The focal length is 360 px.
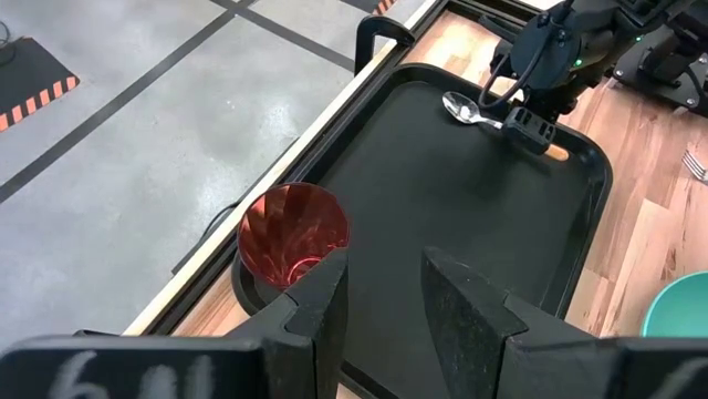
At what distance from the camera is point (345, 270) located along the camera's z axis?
0.093m

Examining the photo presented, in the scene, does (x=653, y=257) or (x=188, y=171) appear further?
(x=188, y=171)

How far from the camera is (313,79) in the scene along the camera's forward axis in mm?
1776

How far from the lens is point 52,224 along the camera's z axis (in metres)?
1.381

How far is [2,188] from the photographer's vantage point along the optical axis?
144.9 centimetres

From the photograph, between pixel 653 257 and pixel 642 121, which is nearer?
pixel 653 257

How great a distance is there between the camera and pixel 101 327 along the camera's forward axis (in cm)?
120.5

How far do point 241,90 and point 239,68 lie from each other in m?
0.159

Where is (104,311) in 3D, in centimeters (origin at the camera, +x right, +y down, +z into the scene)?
(-87.5, 37.7, 123.0)

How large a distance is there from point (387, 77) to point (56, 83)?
1.954 meters

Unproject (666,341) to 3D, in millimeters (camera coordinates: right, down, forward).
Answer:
(32, 14, 36)

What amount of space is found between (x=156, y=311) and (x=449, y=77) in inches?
20.21

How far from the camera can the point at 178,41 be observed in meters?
1.892

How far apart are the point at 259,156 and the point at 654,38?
1328mm

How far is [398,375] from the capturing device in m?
0.380

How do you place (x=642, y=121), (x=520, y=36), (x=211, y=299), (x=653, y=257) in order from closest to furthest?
1. (x=520, y=36)
2. (x=211, y=299)
3. (x=653, y=257)
4. (x=642, y=121)

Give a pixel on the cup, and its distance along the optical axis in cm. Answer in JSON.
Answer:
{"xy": [294, 235], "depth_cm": 35.4}

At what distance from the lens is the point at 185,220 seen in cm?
140.2
